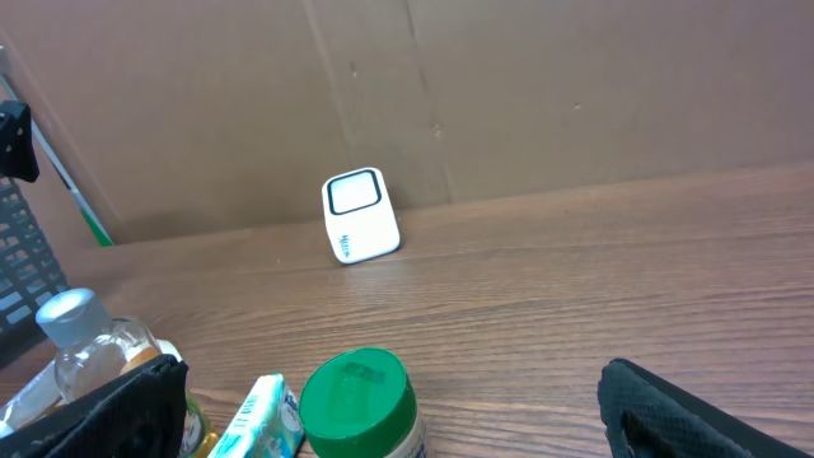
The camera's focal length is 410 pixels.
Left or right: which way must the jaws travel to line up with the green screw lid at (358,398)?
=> left
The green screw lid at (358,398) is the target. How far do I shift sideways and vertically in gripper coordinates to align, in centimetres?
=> left 2.6 cm, then down 11.2 cm
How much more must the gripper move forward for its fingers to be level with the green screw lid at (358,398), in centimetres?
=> 9.8 cm
